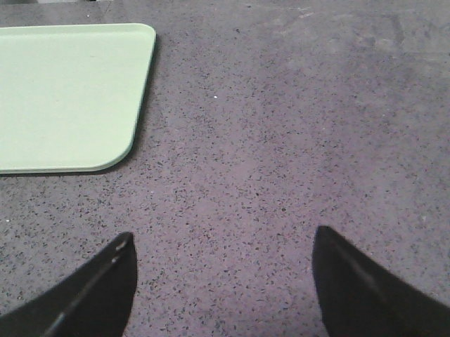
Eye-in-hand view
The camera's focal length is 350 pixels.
Operator: left/right + up/down from the tool axis to the green tray at 72,80
Answer in a sentence.
Robot: Pointing the fingers straight at the green tray at 72,80 calls for a shift of 187 mm left and 14 mm up.
Operator: The green tray at 72,80 — how far ahead of the fingertips along the approach axis? Answer in a sentence.
Robot: The axial distance from the jaws to the green tray at 72,80 is 330 mm.
